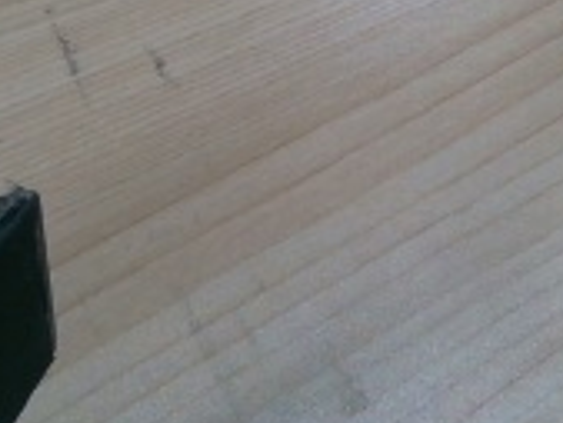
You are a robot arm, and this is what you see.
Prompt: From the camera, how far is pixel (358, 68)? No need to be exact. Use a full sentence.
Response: The range from the camera to pixel (358, 68) is 19 cm.

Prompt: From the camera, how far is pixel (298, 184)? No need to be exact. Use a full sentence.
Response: The range from the camera to pixel (298, 184) is 17 cm.

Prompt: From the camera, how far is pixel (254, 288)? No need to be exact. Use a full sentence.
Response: The range from the camera to pixel (254, 288) is 16 cm.

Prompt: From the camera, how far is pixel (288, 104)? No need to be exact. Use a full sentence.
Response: The range from the camera to pixel (288, 104) is 18 cm.

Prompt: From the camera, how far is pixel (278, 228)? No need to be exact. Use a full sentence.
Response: The range from the camera to pixel (278, 228) is 16 cm.

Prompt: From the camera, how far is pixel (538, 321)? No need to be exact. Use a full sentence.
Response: The range from the camera to pixel (538, 321) is 15 cm.

